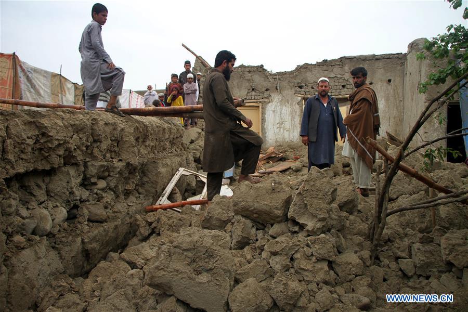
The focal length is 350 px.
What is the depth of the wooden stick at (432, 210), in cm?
327.9
